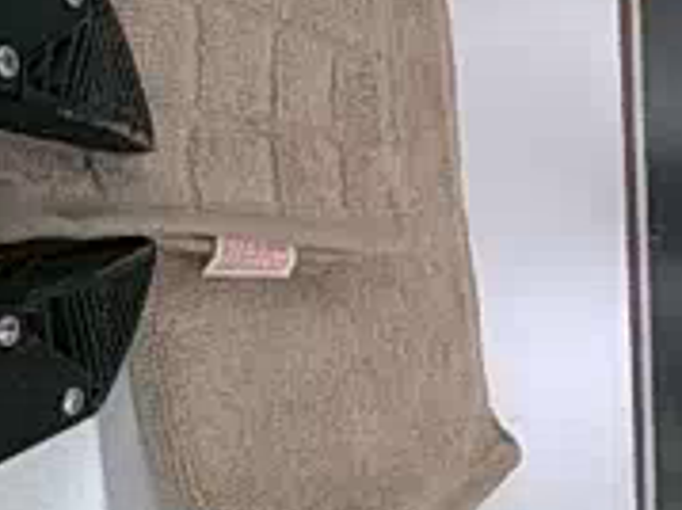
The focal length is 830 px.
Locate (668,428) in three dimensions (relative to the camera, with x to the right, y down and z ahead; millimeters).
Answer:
(1300, 686, 3208)

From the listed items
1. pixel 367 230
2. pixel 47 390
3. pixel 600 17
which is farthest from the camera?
pixel 600 17

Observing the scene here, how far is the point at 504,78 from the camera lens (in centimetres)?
39.2

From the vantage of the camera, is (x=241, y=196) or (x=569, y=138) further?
(x=569, y=138)

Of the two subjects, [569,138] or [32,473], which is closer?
[32,473]

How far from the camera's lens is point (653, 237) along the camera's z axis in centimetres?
309.9

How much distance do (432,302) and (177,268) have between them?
121 millimetres

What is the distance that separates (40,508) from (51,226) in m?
0.071

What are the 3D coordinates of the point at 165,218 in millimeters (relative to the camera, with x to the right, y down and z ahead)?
(-45, -10, 224)

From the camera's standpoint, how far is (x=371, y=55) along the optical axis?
289 mm

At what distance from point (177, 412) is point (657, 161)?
320.2 cm

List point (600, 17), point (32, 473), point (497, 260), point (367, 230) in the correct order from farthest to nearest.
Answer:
point (600, 17) → point (497, 260) → point (367, 230) → point (32, 473)

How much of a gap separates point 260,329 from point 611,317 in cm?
30.0

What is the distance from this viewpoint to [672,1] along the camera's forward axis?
3288 mm

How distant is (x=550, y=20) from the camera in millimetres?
431

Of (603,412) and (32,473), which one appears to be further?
(603,412)

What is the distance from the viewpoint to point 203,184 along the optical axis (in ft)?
0.770

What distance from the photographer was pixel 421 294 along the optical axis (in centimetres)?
32.0

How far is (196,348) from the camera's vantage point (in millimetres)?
237

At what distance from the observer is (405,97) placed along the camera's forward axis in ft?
1.022

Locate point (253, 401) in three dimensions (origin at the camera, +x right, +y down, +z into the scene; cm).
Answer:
(-2.5, 4.3, 25.3)

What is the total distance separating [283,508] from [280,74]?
0.431 feet

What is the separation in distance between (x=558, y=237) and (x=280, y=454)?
0.763 feet
